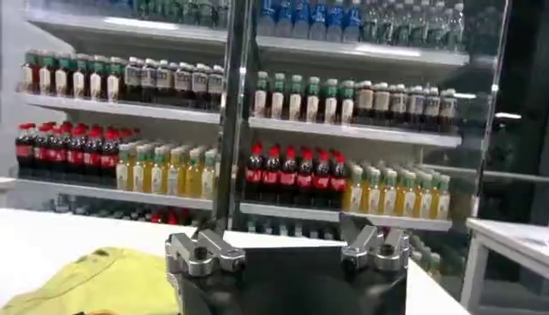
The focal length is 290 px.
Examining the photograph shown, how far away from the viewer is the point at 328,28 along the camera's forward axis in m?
1.21

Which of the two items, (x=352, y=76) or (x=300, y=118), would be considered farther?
(x=352, y=76)

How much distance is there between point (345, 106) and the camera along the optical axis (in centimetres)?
117.8

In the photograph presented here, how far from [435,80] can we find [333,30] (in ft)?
1.92

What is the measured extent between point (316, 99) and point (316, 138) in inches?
12.29

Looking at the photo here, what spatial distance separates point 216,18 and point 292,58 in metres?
0.37

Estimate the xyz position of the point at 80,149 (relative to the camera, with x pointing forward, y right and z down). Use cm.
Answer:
(117.5, -82.6, -5.7)

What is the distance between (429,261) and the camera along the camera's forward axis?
1183mm

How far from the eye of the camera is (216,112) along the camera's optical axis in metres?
1.19

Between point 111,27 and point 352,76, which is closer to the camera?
point 111,27

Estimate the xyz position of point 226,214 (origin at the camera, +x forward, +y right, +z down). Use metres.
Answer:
(1.095, -0.200, 0.198)

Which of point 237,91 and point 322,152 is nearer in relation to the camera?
point 237,91

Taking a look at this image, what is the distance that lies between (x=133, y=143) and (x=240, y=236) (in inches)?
33.12

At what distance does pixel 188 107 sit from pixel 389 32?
3.018 ft

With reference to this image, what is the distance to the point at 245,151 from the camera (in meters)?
1.15

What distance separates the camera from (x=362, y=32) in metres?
1.21

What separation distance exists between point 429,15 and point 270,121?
2.670ft

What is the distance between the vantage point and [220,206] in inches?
42.44

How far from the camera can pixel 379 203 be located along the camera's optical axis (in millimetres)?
1180

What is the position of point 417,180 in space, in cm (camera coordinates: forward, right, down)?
(117.8, 58.0, 7.2)

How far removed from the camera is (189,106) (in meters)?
1.23
